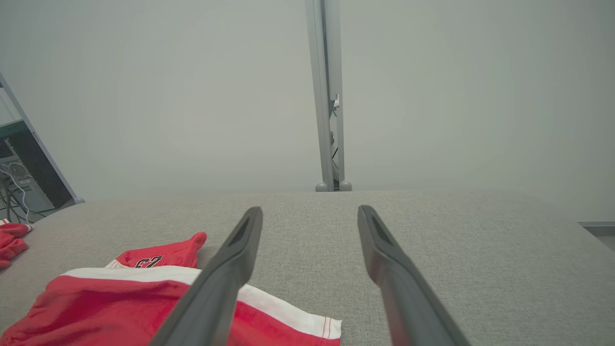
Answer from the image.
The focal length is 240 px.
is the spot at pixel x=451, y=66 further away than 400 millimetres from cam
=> Yes.
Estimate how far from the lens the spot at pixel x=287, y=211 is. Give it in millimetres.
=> Approximately 409 millimetres.
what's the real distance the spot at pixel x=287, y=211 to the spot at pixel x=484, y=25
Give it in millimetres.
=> Approximately 613 millimetres.
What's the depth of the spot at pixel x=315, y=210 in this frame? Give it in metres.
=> Approximately 0.404 metres.
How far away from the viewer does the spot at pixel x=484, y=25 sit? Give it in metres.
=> Approximately 0.519 metres.
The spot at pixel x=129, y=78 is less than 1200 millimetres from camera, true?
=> Yes.
